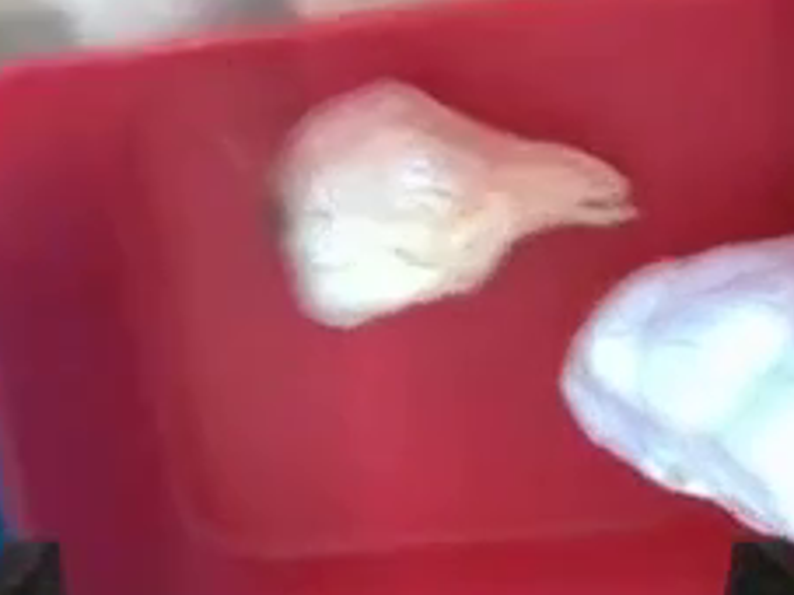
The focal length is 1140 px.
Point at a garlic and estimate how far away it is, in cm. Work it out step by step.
Position in the image: (417, 190)
Edge pixels: (418, 93), (475, 284)
Size in the image = sqrt((475 - 418)^2 + (284 - 93)^2) = 199 px
Physical size ≈ 3.4 cm
Depth = focal length * physical size / size in the image = 1140 * 3.4 / 199 = 19.5 cm
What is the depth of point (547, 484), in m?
0.244
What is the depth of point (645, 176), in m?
0.219
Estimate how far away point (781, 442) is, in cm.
18.0
